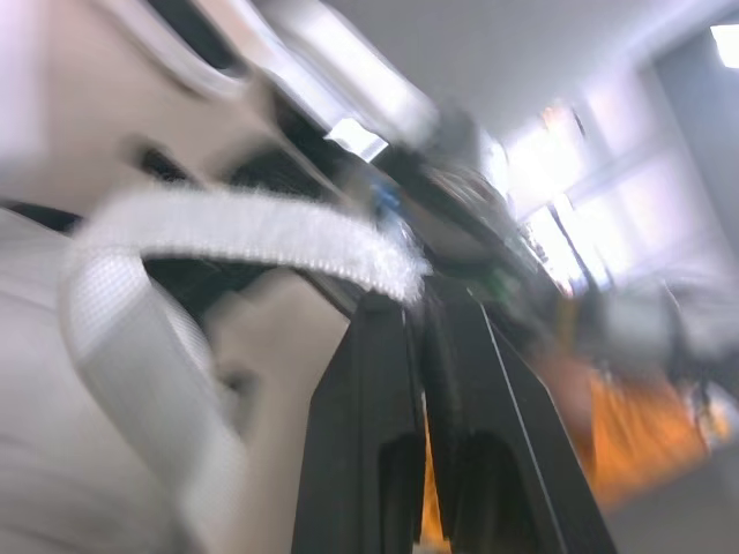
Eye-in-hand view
What's the depth to the spot at <644, 289>, in millimeters? Return JSON.
=> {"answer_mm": 322}
What depth would a depth sensor at the camera report for the spot at <454, 528>, in millimeters? Return JSON.
=> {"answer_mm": 62}
How far away from the viewer does the spot at <440, 309> sit, in millimeters? Return JSON.
=> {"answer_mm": 73}
Give me the range from the camera to the spot at <651, 331>. I need it in millimeters. Return JSON.
=> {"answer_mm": 299}
Estimate the distance between the camera and the spot at <375, 346>. I need it in millimeters. Return JSON.
=> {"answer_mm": 68}
Give me the depth of the spot at <706, 328>. I need it in millimeters. Return JSON.
=> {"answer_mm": 288}
How far into the scene is the spot at <677, 298>, counting from the camera, in millimeters? Return JSON.
=> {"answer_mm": 308}
